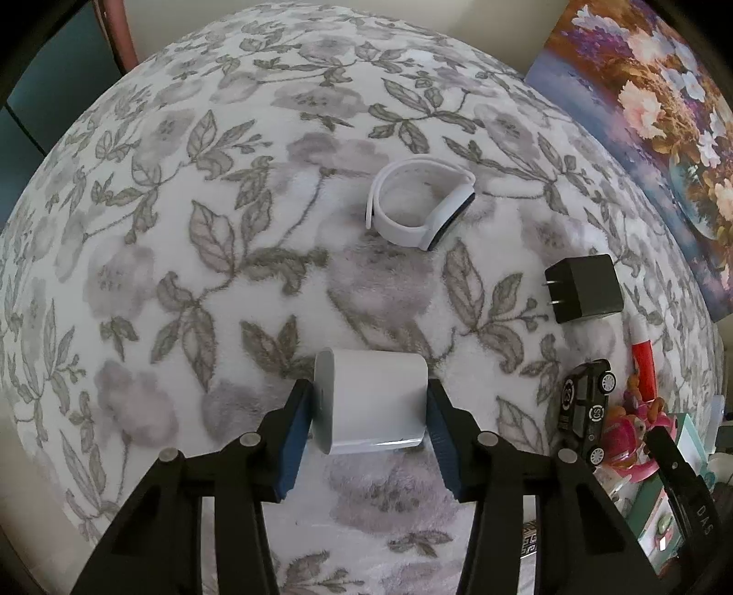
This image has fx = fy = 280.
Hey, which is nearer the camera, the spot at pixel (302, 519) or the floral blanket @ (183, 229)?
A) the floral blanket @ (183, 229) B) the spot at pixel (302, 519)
B) the spot at pixel (302, 519)
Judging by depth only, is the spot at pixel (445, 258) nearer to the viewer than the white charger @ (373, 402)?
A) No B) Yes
A) No
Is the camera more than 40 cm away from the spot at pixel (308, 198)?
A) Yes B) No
B) No
